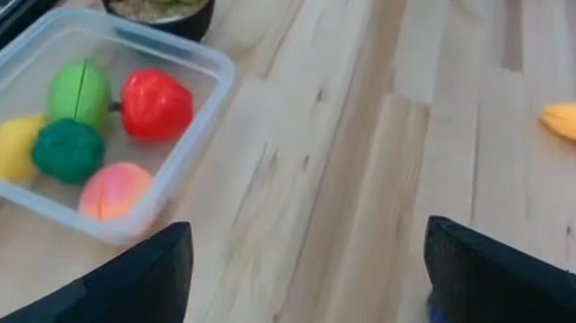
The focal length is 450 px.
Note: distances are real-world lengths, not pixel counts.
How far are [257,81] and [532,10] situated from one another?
0.351 m

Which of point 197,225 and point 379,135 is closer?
point 197,225

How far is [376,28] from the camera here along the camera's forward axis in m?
0.493

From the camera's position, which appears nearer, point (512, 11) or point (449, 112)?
point (449, 112)

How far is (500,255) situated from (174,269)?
63mm

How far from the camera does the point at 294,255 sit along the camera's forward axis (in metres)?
0.330

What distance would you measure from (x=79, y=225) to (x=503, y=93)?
0.401 metres

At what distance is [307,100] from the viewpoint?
421 millimetres

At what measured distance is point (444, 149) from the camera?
1.322 feet

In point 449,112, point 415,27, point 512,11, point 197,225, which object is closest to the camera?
point 197,225

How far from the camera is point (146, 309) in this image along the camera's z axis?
0.077 m

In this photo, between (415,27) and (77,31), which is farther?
(415,27)

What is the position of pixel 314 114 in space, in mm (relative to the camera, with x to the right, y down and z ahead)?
(23, -43, 413)

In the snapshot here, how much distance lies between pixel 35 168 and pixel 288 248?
19.9 cm

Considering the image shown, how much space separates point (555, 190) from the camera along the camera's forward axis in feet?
1.274

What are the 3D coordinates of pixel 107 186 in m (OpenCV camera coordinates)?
(-0.121, 0.017, 0.294)

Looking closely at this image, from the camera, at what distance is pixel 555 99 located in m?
0.455

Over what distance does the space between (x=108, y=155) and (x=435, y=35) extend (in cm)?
36.0

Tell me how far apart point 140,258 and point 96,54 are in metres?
0.383

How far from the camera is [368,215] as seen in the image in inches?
14.02

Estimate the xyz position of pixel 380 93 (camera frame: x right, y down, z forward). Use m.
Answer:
(0.088, -0.065, 0.436)

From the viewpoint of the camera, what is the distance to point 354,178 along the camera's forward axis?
1.232 feet

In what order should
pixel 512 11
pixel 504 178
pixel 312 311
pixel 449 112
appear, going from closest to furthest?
pixel 312 311
pixel 504 178
pixel 449 112
pixel 512 11
